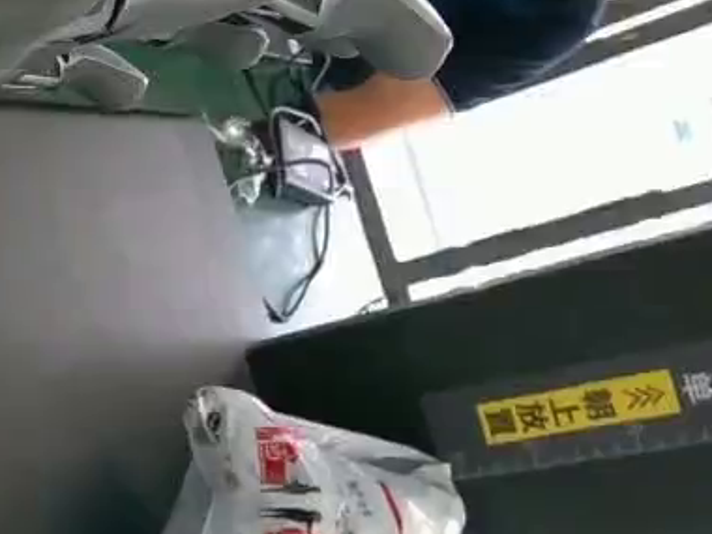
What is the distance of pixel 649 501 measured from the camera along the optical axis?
14.37 inches

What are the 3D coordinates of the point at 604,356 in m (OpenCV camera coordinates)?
(0.106, 0.039, 0.368)

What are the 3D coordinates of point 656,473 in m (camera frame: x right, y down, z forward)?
(0.126, 0.088, 0.363)

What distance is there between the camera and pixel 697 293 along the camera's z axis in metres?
0.352

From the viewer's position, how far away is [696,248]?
1.151 feet

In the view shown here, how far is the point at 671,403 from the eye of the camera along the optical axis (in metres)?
0.359

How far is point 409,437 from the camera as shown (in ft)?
1.343

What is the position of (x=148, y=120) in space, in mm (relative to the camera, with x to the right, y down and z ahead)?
(-113, -80, 425)

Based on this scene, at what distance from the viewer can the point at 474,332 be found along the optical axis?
38.9 cm

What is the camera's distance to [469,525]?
401 mm

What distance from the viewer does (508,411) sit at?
15.23 inches

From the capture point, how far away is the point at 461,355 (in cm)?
39.3
